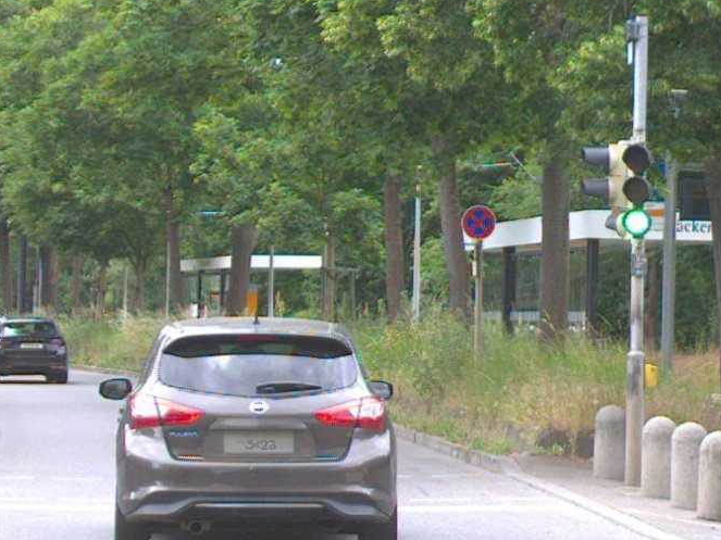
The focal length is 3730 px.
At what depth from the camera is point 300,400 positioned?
22.2 metres

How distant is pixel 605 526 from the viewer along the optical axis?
2666 centimetres

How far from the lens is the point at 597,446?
36.1 meters

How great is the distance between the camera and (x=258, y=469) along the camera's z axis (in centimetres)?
2204

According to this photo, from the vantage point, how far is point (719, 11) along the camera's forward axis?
33.9m

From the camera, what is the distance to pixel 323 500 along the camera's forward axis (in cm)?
2208

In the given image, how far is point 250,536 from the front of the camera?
882 inches
